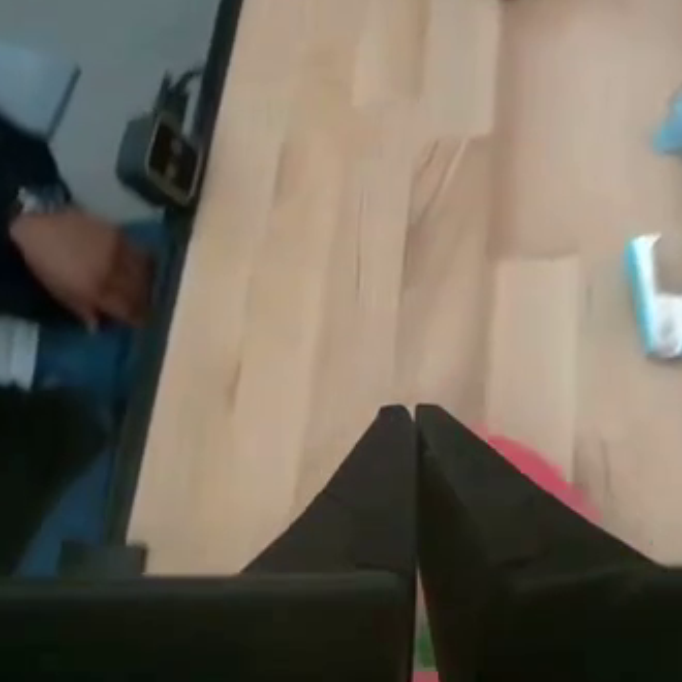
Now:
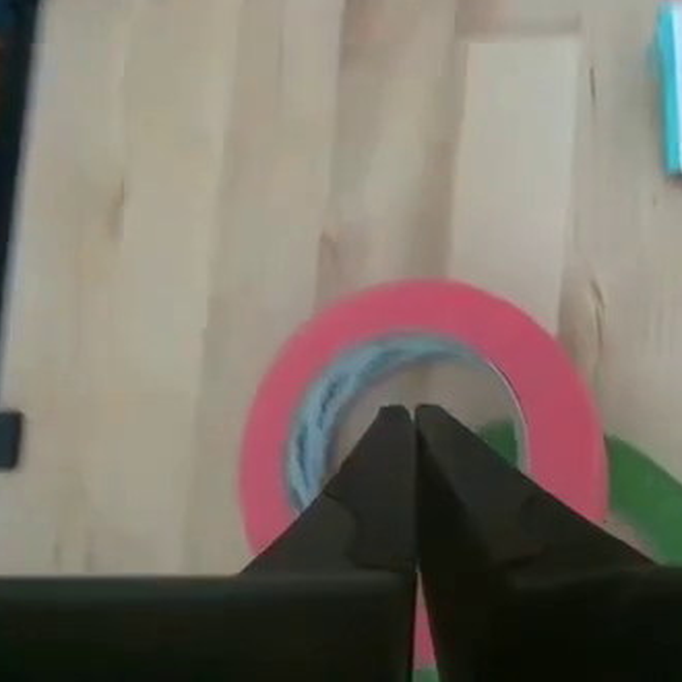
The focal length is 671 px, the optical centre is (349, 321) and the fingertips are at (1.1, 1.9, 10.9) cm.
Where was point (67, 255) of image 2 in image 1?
[191, 421]
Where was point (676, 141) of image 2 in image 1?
[649, 331]
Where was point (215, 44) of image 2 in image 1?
[313, 269]
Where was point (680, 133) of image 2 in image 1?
[651, 325]
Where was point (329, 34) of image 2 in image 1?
[395, 262]
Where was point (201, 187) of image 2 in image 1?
[298, 371]
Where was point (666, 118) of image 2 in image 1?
[640, 315]
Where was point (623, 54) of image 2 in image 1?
[606, 272]
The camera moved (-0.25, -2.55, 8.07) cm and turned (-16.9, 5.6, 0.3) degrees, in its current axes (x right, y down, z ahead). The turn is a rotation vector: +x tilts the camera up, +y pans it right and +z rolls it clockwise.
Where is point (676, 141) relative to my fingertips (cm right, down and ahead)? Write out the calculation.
Same point in image 1: (649, 331)
Lens distortion: small
Without the rotation = (649, 331) rotated by (16.9, -5.6, -0.3) degrees = (583, 130)
Parallax in x = 583 - 676 = -93 px
Pixels from centre = 583 - 349 = 234 px
Depth = (focal length * move right - pixels from centre * move ahead) / parallax = (671 * (-0.25) - 234 * 8.07) / (-93) = (-167.75 - 1888.38) / (-93) = -2056.13 / (-93) = 22.1 cm
Right of the camera: about 11.0 cm
Down from the camera: about -6.0 cm
Offset = (right, down, depth) - fingertips = (11.0, -6.0, 22.1) - (1.1, 1.9, 10.9) = (9.9, -7.9, 11.2) cm
Between the fingers? no
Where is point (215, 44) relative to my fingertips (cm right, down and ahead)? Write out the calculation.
Same point in image 1: (313, 269)
Lens distortion: small
Without the rotation = (313, 269) rotated by (16.9, -5.6, -0.3) degrees = (240, 57)
Parallax in x = 240 - 215 = 25 px
Pixels from centre = 240 - 349 = -109 px
Depth = (focal length * move right - pixels from centre * move ahead) / parallax = (671 * (-0.25) - (-109) * 8.07) / 25 = (-167.75 - (-879.63)) / 25 = 711.88 / 25 = 28.5 cm
Right of the camera = (x - centre x) * depth / focal length = (215 - 349) * 28.5 / 671 = -5.7 cm
Down from the camera = (y - centre y) * depth / focal length = (44 - 321) * 28.5 / 671 = -11.8 cm
Offset = (right, down, depth) - fingertips = (-5.7, -11.8, 28.5) - (1.1, 1.9, 10.9) = (-6.8, -13.7, 17.6) cm
Between the fingers? no
